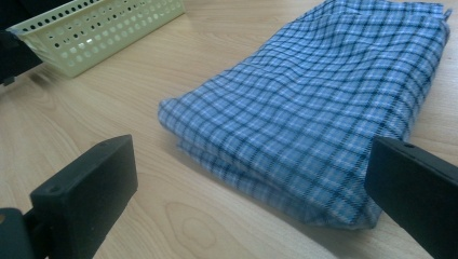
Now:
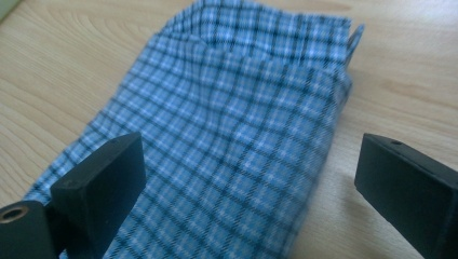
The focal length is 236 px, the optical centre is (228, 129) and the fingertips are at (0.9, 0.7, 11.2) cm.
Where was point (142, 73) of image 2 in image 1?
[279, 40]
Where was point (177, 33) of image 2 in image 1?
[309, 19]
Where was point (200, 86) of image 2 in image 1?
[333, 36]
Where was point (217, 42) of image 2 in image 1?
[347, 13]
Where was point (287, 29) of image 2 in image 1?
[398, 7]
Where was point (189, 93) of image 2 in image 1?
[320, 45]
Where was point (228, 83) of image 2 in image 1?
[357, 31]
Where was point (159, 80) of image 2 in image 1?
[295, 41]
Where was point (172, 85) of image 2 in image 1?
[305, 44]
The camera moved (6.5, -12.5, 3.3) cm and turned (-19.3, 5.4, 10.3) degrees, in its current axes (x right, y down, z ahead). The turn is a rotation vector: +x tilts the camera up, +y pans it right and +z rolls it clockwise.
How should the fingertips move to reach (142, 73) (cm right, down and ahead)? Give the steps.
In image 1: (279, 40)
Lens distortion: small
Corrected for the turn = (279, 40) rotated by (19.3, -5.4, -10.3) degrees = (237, -74)
Disparity in y = -74 - 73 = -147 px
Pixels from centre = -74 - 129 = -203 px
Depth = (focal length × move down - pixels from centre × move ahead) / disparity = (236 × (-12.5) - (-203) × 3.3) / (-147) = (-2950 - (-669.9)) / (-147) = -2280.1 / (-147) = 15.5 cm
Right of the camera = (x - centre x) × depth / focal length = (142 - 228) × 15.5 / 236 = -5.6 cm
Down from the camera = (y - centre y) × depth / focal length = (73 - 129) × 15.5 / 236 = -3.7 cm
Offset = (right, down, depth) - fingertips = (-5.6, -3.7, 15.5) - (0.9, 0.7, 11.2) = (-6.5, -4.4, 4.3) cm
Is that point where the fingertips would close? no
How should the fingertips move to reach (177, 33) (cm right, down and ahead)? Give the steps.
In image 1: (309, 19)
Lens distortion: small
Corrected for the turn = (309, 19) rotated by (19.3, -5.4, -10.3) degrees = (269, -111)
Disparity in y = -111 - 33 = -144 px
Pixels from centre = -111 - 129 = -240 px
Depth = (focal length × move down - pixels from centre × move ahead) / disparity = (236 × (-12.5) - (-240) × 3.3) / (-144) = (-2950 - (-792)) / (-144) = -2158 / (-144) = 15.0 cm
Right of the camera = (x - centre x) × depth / focal length = (177 - 228) × 15.0 / 236 = -3.2 cm
Down from the camera = (y - centre y) × depth / focal length = (33 - 129) × 15.0 / 236 = -6.1 cm
Offset = (right, down, depth) - fingertips = (-3.2, -6.1, 15.0) - (0.9, 0.7, 11.2) = (-4.1, -6.8, 3.8) cm
Is that point where the fingertips would close? no
